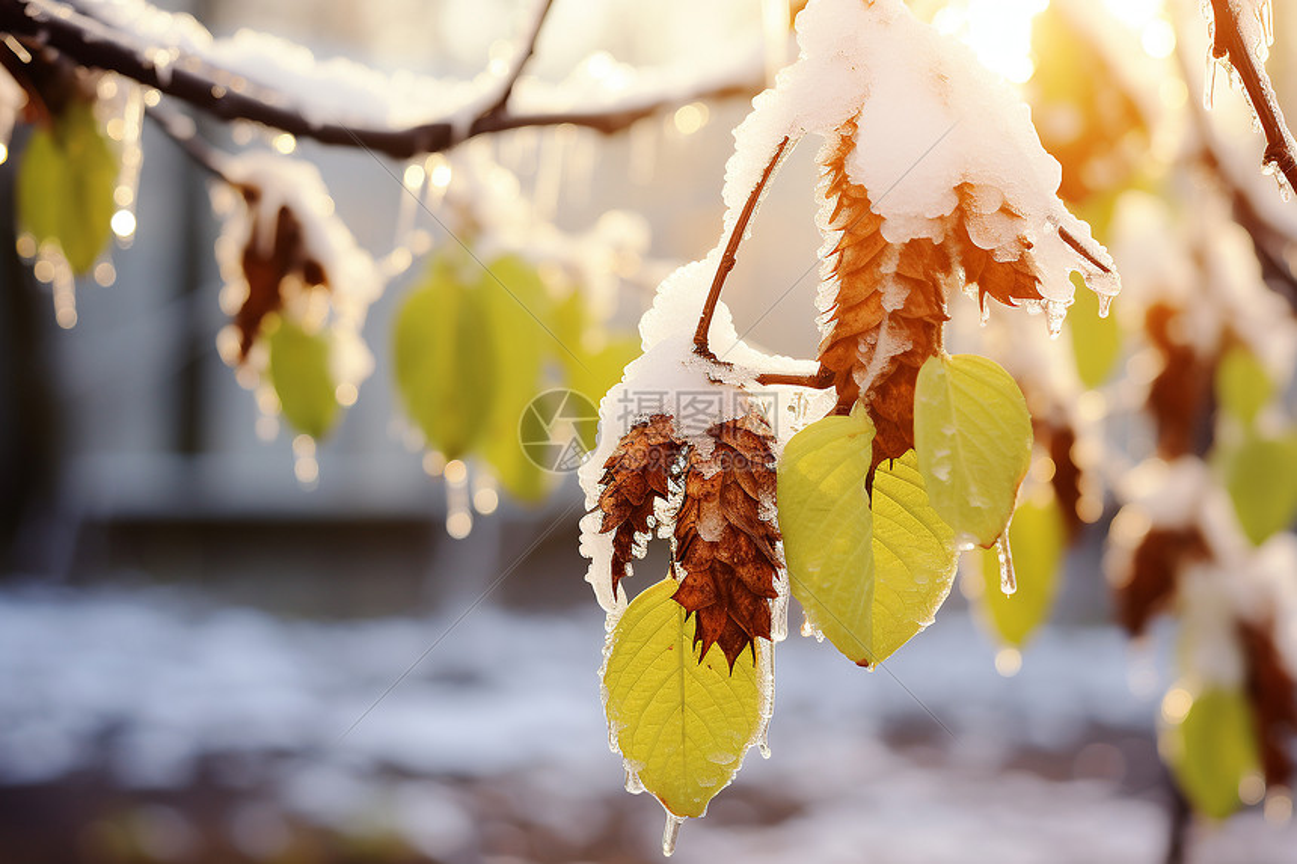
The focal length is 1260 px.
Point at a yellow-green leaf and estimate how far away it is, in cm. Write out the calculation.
Pixel: (830, 530)
Opposite edges: (824, 418), (851, 659)
Span in the image = √((851 - 824)² + (659 - 418)²) = 243 px
True span ≈ 4.2 cm
Depth = focal length · true span / span in the image = 1260 · 4.2 / 243 = 21.8 cm
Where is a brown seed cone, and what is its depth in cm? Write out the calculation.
Pixel: (898, 296)
Opposite edges: (855, 121), (870, 474)
Span in the image = √((870 - 855)² + (474 - 121)²) = 353 px
True span ≈ 6.4 cm
Depth = focal length · true span / span in the image = 1260 · 6.4 / 353 = 22.8 cm
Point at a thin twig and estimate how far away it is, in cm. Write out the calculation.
Pixel: (732, 255)
Opposite edges: (694, 352), (786, 136)
Span in the image = √((786 - 694)² + (352 - 136)²) = 235 px
True span ≈ 4.4 cm
Depth = focal length · true span / span in the image = 1260 · 4.4 / 235 = 23.6 cm
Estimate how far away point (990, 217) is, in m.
0.23
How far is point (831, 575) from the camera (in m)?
0.22
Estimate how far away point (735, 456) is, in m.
0.24
